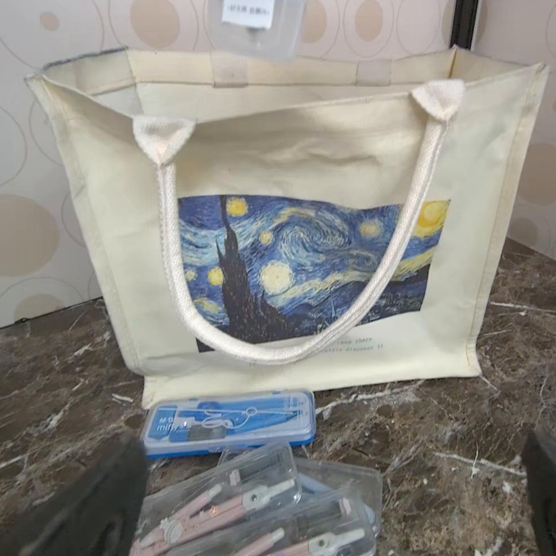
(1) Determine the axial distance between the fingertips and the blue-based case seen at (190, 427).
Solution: 17.5 centimeters
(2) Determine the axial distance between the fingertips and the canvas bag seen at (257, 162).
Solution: 20.9 centimeters
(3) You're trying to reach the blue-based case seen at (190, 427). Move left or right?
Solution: left
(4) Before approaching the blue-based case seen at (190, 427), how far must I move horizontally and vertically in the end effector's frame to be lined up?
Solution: 13.2 centimeters left, 20.9 centimeters down
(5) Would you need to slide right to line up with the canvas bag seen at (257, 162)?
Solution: no
